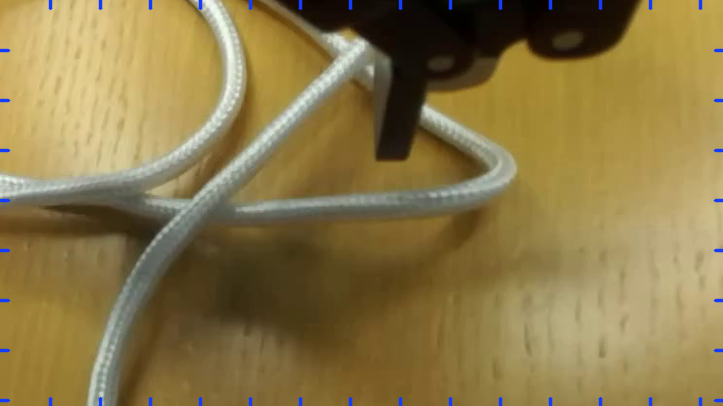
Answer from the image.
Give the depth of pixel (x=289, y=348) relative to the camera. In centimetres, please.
Looks like 17.7 cm.
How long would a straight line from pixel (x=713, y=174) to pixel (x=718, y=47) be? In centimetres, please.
Straight line: 3.6 cm.
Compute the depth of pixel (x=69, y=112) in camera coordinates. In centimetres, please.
It's about 20.6 cm away.
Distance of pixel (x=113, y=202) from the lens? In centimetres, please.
I'd estimate 19.3 cm.
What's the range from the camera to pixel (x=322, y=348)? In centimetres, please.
About 17.6 cm.
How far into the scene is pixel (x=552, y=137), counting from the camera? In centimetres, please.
Estimated at 19.0 cm.
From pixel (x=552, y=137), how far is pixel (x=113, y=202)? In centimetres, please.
Close to 11.9 cm.
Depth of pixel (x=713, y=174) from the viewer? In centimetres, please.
Roughly 18.3 cm from the viewpoint.
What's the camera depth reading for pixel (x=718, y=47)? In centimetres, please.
Around 19.5 cm.
